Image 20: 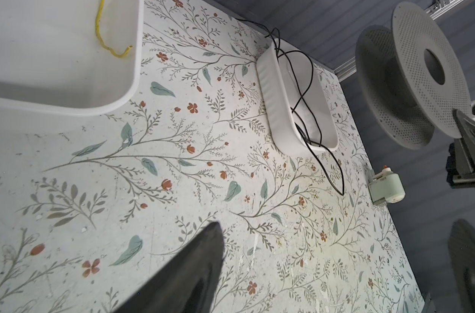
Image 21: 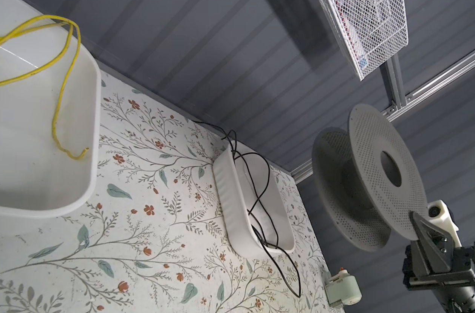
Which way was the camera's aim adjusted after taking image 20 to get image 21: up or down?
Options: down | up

up

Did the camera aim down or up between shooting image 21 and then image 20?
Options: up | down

down

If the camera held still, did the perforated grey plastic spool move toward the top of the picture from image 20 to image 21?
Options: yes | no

no

